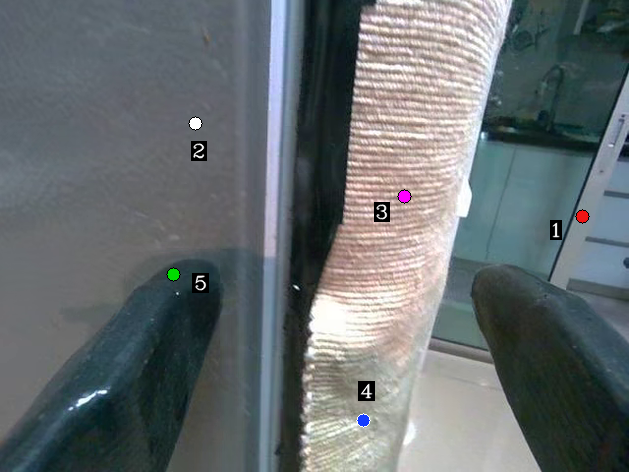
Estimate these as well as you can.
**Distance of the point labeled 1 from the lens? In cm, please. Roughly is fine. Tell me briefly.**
Approximately 112 cm.

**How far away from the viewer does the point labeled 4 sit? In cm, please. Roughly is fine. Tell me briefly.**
About 11 cm.

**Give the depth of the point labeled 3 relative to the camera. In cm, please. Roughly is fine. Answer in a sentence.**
I'd estimate 8 cm.

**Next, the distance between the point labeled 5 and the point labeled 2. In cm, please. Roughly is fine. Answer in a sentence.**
I'd say 3 cm.

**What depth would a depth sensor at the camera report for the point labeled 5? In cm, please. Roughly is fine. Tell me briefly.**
Approximately 9 cm.

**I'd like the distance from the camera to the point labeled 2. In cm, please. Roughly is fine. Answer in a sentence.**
Its depth is about 9 cm.

